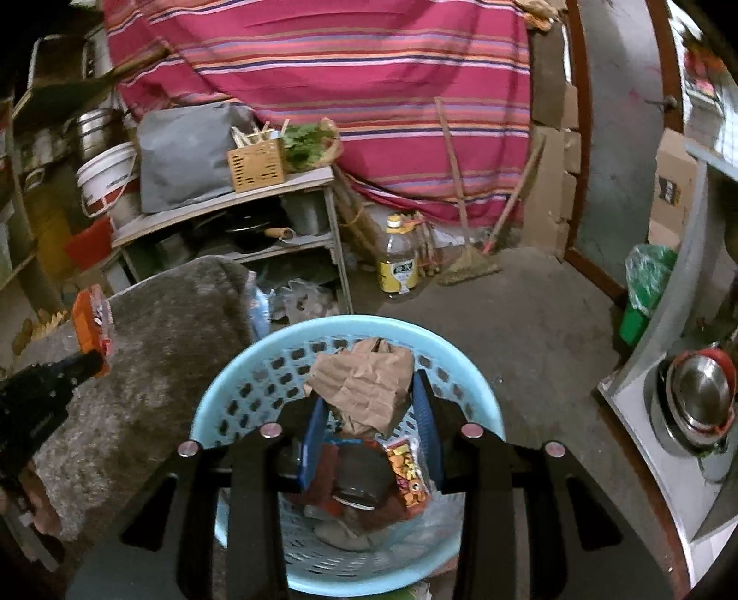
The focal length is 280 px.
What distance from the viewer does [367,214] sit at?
44.69 inches

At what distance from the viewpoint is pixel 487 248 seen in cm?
130.1

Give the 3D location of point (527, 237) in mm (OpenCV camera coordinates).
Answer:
(883, -373, 1393)

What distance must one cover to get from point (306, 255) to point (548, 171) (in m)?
1.271

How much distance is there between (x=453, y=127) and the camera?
1.029 m

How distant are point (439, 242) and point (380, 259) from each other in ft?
1.323

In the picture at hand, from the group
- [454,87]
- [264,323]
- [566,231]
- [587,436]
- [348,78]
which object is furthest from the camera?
[566,231]

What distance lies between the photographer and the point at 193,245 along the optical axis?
34.57 inches

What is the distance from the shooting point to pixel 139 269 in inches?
29.29

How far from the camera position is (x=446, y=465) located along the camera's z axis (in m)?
0.066

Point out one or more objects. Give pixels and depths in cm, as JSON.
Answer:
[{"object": "basket", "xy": [222, 383], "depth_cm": 22.8}]

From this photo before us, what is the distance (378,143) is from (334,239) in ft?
1.738

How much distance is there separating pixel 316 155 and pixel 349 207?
258 millimetres

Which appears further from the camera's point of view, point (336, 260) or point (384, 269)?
point (384, 269)

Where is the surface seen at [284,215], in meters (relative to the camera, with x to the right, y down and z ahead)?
(-0.276, -0.284, 0.859)

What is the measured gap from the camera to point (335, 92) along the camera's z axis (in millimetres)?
856

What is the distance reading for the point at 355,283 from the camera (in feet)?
4.089

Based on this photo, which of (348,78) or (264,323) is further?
(348,78)
